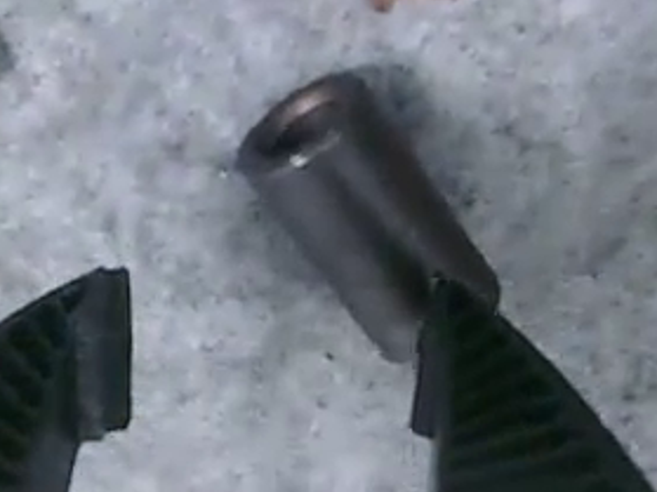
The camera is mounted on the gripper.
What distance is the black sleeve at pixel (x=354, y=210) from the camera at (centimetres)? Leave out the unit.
12.3

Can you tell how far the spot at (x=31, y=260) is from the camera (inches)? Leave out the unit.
5.6

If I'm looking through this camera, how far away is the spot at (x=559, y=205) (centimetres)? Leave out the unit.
14.5

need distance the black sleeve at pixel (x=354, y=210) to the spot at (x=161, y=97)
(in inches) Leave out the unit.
1.1

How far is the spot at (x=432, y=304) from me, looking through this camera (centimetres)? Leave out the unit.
13.0

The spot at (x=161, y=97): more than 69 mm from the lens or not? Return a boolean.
true

